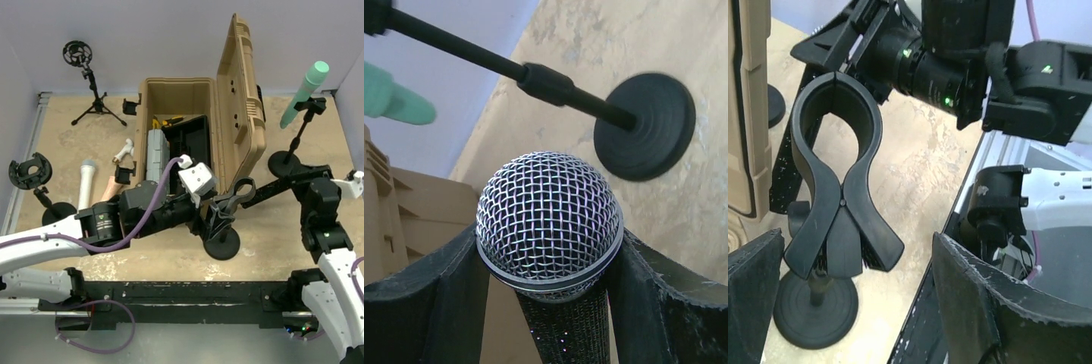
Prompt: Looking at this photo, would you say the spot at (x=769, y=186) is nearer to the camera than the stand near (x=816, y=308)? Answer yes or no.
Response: yes

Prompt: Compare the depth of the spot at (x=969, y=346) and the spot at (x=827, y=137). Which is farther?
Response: the spot at (x=827, y=137)

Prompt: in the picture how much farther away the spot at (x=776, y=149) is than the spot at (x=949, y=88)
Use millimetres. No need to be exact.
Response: about 239 mm

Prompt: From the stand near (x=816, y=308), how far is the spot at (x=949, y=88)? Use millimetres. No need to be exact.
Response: about 309 mm

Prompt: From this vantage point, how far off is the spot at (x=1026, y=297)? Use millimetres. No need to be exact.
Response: about 82 mm

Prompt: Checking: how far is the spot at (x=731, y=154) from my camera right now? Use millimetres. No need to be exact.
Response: about 275 mm

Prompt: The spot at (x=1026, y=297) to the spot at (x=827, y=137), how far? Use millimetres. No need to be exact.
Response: about 523 mm

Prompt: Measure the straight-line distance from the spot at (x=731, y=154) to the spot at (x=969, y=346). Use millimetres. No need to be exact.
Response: about 265 mm

